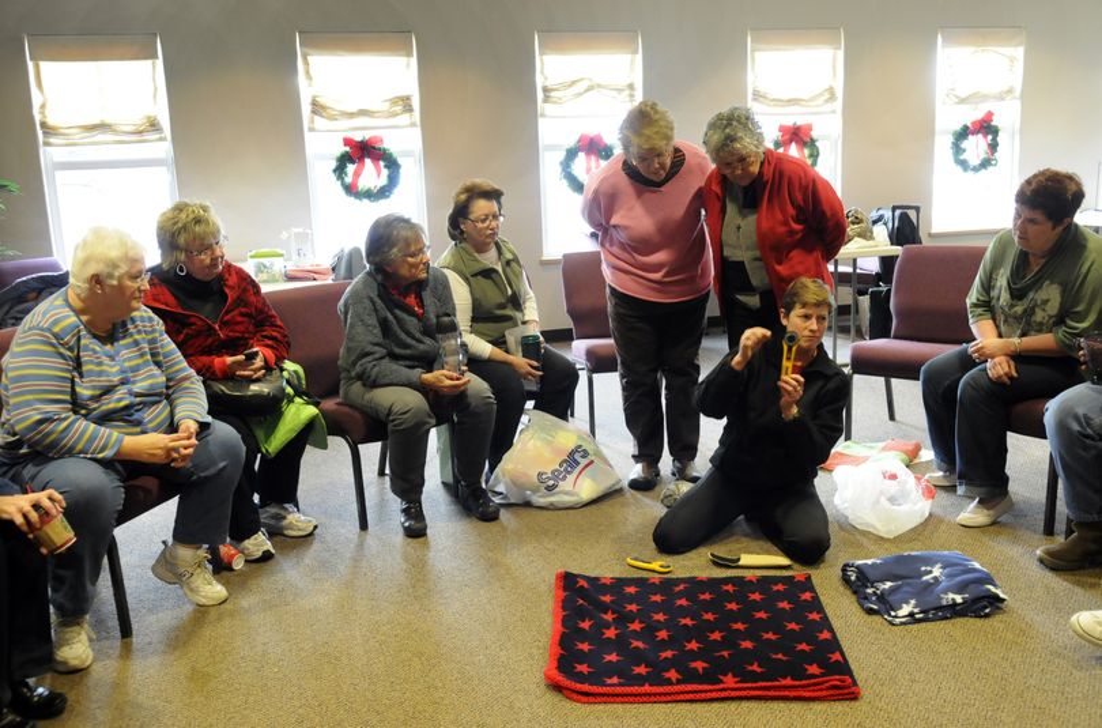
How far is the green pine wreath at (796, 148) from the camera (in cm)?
689.8
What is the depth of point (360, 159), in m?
6.141
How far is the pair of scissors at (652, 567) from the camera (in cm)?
274.4
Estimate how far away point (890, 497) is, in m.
3.016
